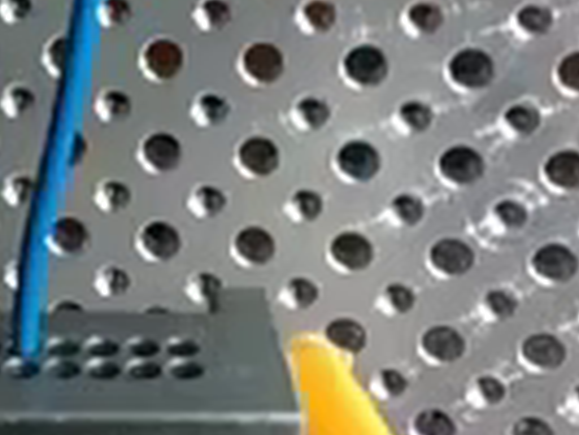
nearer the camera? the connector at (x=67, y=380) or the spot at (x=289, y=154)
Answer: connector at (x=67, y=380)
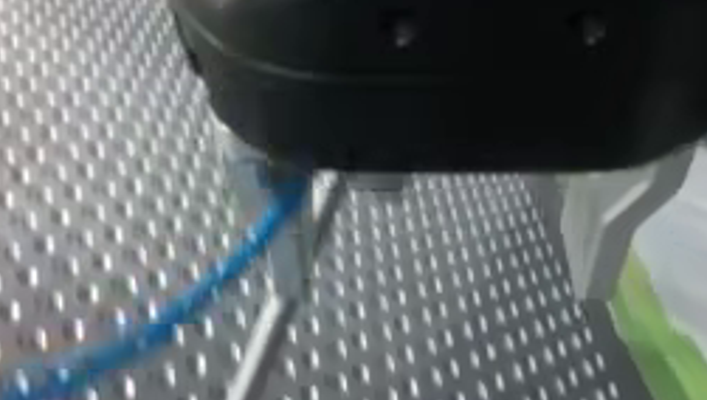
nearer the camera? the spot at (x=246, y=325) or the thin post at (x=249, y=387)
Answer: thin post at (x=249, y=387)
